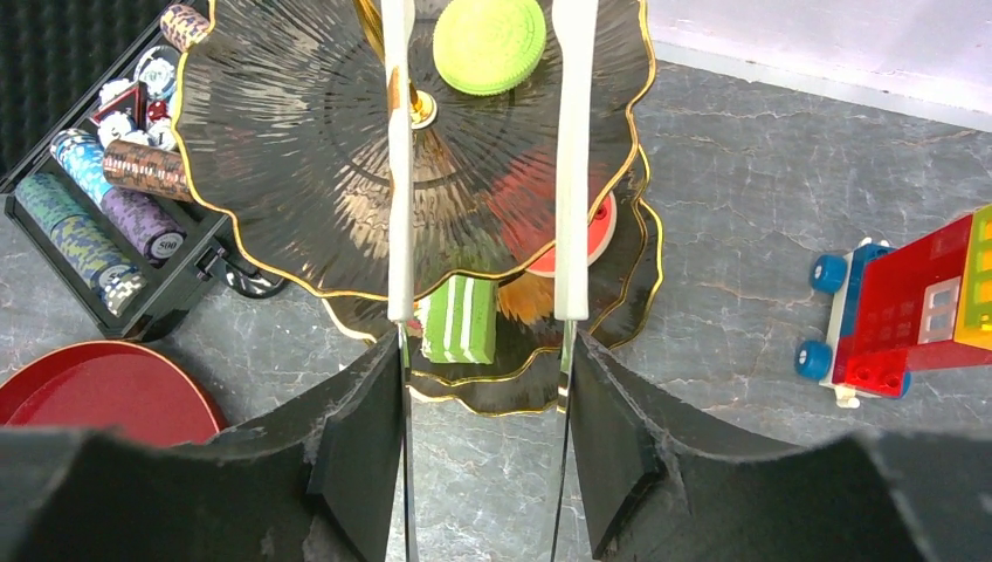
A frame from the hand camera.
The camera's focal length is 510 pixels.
Prompt: For the green cake at (x=456, y=313), what's the left/right correction for the gripper? Answer in a sentence.
Response: Compared with the fingertips, the green cake at (x=456, y=313) sits off to the side by 1.8 centimeters to the left.

Prompt: Checking: how far is the green cake at (x=456, y=313) from my camera right now? Answer in a sentence.
Response: The green cake at (x=456, y=313) is at a depth of 26.7 centimeters.

Prompt: Does the extended centerline of the gripper come within 5 centimeters of the green macaron at (x=490, y=32)?
Response: Yes

Prompt: Along the approach direction, how far is the green macaron at (x=490, y=32) past the fingertips? Answer in a sentence.
Response: In the pointing direction, the distance still to close between the jaws and the green macaron at (x=490, y=32) is 11.8 centimeters.

